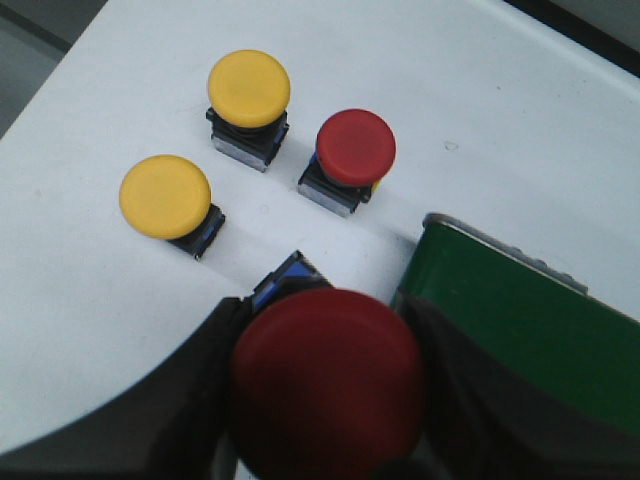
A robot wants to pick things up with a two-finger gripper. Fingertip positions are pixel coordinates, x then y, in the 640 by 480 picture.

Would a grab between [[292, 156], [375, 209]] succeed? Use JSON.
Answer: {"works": true}

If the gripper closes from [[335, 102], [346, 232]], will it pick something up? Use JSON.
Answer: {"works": true}

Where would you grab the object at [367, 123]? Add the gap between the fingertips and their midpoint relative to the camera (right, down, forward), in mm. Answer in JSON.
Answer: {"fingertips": [[295, 136], [394, 194]], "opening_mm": 61, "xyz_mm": [13, -27, 258]}

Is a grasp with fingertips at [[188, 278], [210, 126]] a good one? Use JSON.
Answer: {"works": false, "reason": "blocked"}

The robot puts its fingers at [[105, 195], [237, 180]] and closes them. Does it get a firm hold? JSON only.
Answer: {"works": true}

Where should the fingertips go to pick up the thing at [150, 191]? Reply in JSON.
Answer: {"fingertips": [[119, 245], [227, 175]]}

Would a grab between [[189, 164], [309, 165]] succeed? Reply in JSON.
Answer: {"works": false, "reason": "slips"}

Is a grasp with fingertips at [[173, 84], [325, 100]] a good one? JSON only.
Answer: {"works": true}

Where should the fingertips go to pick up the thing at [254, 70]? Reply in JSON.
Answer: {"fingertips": [[189, 112], [307, 112]]}

